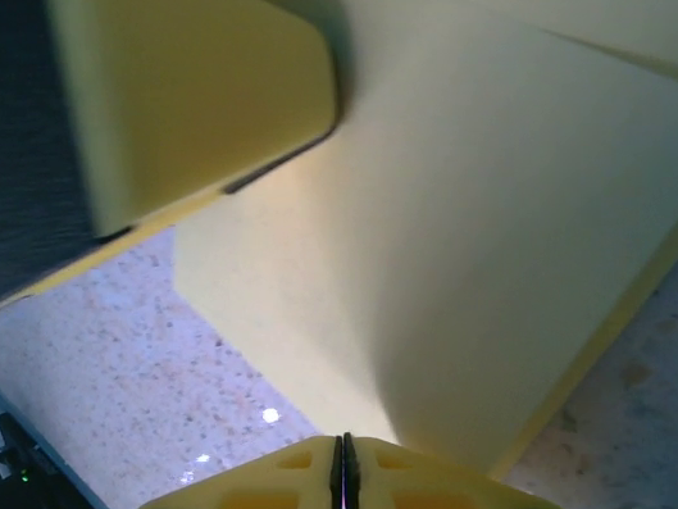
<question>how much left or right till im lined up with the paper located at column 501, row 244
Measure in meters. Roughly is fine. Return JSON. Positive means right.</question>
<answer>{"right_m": 0.02}</answer>
